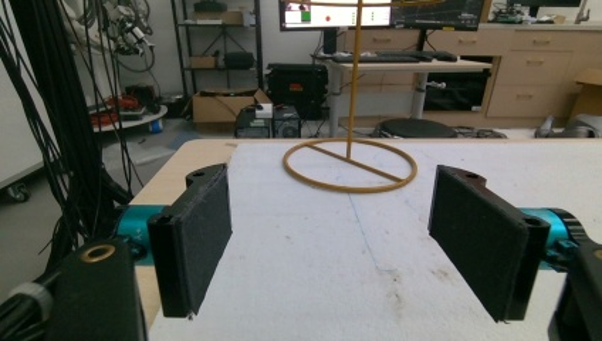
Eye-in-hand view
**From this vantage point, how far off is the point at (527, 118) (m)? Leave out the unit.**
2.75

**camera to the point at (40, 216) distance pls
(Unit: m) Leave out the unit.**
1.54

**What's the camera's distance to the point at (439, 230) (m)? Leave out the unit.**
0.11

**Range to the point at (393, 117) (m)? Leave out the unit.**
2.15

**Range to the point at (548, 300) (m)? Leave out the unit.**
0.19

